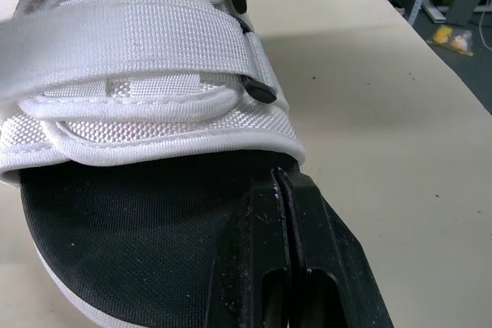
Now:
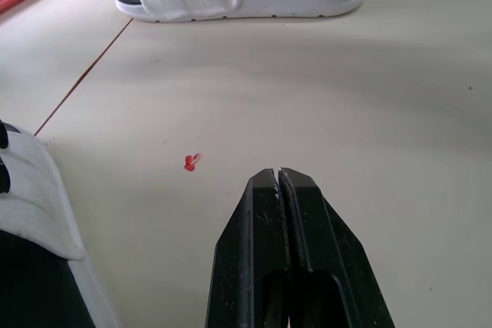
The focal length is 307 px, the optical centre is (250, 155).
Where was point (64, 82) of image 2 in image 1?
out of view
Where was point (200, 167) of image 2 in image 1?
out of view
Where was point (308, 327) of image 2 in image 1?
on the gripper
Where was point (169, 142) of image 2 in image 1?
out of view
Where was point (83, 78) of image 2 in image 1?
out of view
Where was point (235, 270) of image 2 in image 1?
on the gripper
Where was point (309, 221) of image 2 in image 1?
on the gripper
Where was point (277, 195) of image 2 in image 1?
on the gripper
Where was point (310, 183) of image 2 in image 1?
on the gripper
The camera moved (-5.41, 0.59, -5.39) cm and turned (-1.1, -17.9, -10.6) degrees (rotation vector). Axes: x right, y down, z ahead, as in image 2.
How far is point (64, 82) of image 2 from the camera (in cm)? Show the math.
In image 1: out of view, so can't triangulate
Depth by eye ≈ 26.7 cm
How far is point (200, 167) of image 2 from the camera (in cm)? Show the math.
In image 1: out of view, so can't triangulate
Depth by eye ≈ 19.0 cm
